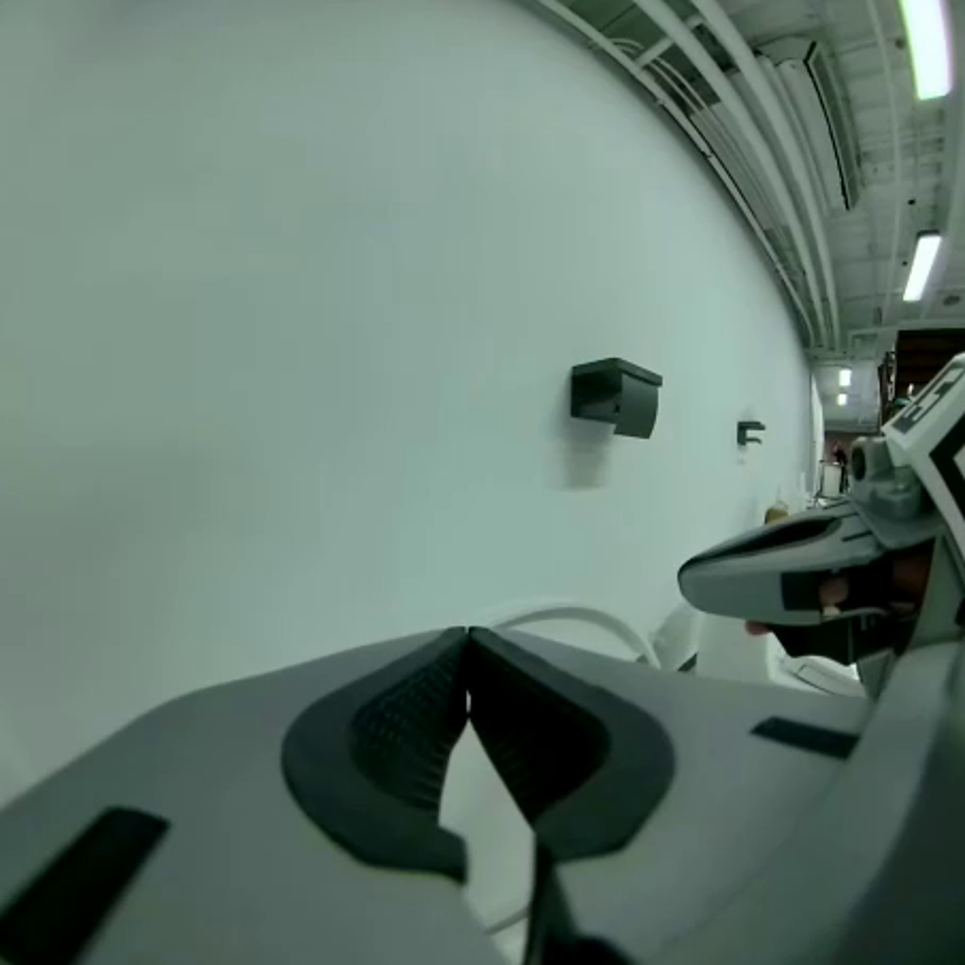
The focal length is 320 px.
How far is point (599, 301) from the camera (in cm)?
61.3
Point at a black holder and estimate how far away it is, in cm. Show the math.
Location: (616, 390)
Edge pixels: (604, 422), (625, 361)
Apparent size = sqrt((625 - 604)^2 + (422 - 361)^2) = 65 px
Real size: about 11.1 cm
Distance from the camera = focal length * real size / apparent size = 320 * 11.1 / 65 = 54.6 cm
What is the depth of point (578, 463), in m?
0.61
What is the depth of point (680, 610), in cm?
93.8
